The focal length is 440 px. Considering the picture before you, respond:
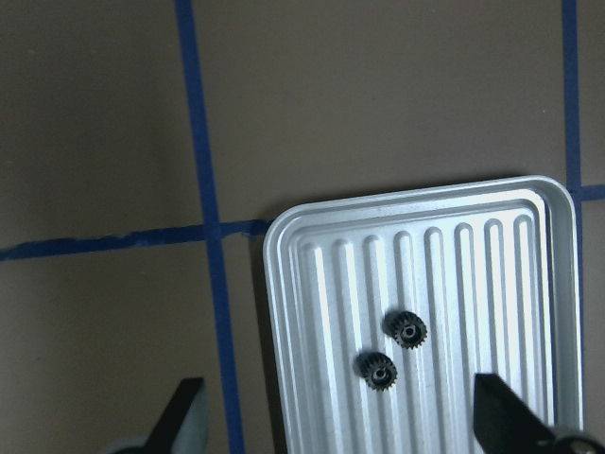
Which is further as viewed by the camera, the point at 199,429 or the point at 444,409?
the point at 444,409

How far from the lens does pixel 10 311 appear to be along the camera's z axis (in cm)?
27.0

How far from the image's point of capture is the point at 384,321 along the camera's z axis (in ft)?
0.955

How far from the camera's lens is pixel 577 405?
1.001 ft

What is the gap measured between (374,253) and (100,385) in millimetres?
195

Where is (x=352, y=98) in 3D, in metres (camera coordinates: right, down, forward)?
(0.030, -0.080, 0.273)

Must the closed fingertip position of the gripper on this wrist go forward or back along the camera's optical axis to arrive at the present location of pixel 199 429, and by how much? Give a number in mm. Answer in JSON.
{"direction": "back", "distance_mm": 22}

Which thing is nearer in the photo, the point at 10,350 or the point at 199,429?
the point at 199,429

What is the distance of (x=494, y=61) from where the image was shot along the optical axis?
27.8cm

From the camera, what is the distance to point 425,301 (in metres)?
0.292

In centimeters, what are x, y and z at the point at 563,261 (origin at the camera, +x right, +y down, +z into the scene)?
(17.4, 2.3, 29.4)

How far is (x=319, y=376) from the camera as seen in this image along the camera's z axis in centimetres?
29.1

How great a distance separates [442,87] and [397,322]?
15.2 centimetres

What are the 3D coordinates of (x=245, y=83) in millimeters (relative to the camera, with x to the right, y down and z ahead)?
(-36, -87, 267)

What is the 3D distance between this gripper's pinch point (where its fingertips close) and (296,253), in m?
0.127

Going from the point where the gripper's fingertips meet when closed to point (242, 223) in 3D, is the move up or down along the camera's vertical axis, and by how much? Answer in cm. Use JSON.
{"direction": "up", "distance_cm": 6.0}

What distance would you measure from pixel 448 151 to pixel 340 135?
7.1cm

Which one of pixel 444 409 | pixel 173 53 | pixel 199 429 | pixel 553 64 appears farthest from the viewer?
pixel 444 409

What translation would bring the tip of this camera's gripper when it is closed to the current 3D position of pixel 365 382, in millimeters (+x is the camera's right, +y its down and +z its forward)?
(29, 47, 135)

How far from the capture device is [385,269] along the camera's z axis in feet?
0.941

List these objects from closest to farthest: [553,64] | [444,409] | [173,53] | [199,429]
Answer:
[199,429]
[173,53]
[553,64]
[444,409]

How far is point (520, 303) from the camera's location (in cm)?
29.8

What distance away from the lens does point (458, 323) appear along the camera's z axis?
296 millimetres

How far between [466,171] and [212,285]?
7.06 inches

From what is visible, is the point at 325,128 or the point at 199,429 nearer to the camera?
the point at 199,429

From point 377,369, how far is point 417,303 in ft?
0.166

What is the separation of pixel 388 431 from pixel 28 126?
0.301 meters
